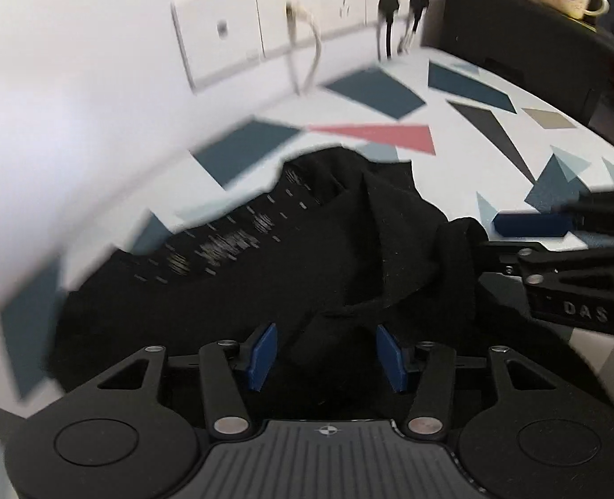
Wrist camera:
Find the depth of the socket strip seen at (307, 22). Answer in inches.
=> 12.4 in
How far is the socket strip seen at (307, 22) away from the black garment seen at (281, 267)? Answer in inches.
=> 11.3 in
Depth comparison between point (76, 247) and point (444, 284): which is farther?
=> point (76, 247)
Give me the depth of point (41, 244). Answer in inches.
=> 9.6 in
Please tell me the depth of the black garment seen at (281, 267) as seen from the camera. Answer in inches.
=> 8.4 in
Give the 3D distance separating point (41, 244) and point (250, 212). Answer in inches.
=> 8.4 in
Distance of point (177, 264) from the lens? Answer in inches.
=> 8.7 in
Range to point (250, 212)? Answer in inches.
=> 10.0 in
